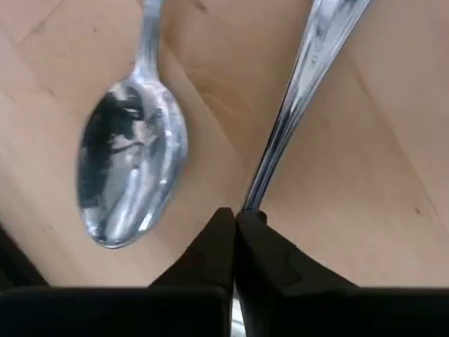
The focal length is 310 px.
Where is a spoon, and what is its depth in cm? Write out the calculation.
Pixel: (134, 138)
Opposite edges: (99, 102), (186, 138)
Span in the image = sqrt((186 - 99)^2 + (138 - 102)^2) = 94 px
Real span: about 3.2 cm
Depth = focal length * real span / span in the image = 310 * 3.2 / 94 = 10.6 cm
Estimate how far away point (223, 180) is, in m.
0.110
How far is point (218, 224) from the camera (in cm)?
8.6
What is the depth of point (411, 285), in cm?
11.1
